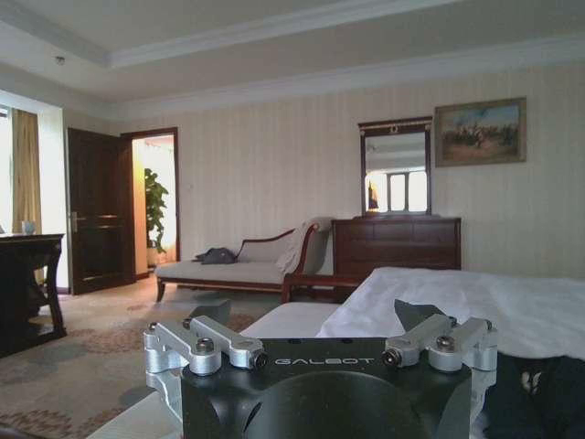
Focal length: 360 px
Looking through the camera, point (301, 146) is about 13.4 ft away.
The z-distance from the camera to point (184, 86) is 14.0 ft.
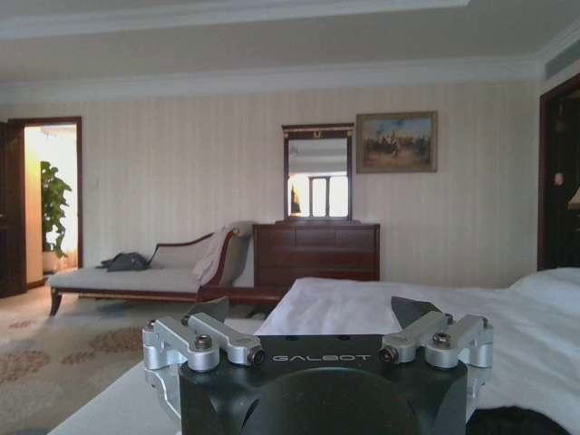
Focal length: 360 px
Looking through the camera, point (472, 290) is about 5.3 ft away.
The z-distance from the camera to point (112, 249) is 13.1 ft.
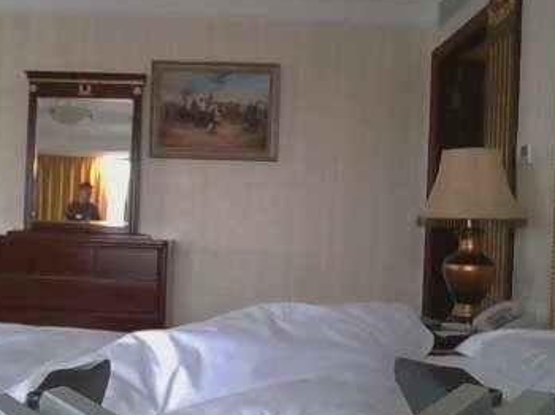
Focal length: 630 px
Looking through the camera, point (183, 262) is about 12.6 ft away.
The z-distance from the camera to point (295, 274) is 12.8 ft.
